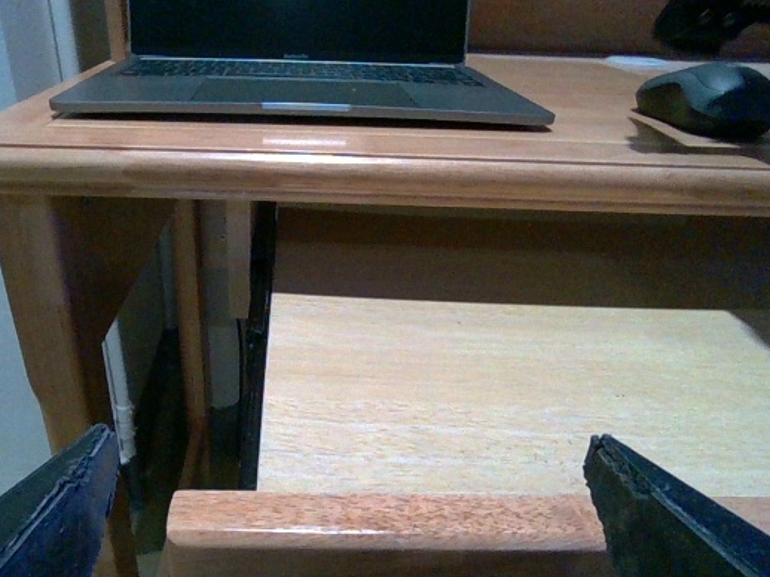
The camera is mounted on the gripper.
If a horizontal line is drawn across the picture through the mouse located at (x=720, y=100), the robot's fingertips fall below it.
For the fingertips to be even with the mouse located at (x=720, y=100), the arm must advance 28.6cm.
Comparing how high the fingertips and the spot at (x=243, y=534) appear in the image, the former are higher.
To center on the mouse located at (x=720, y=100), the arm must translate right.
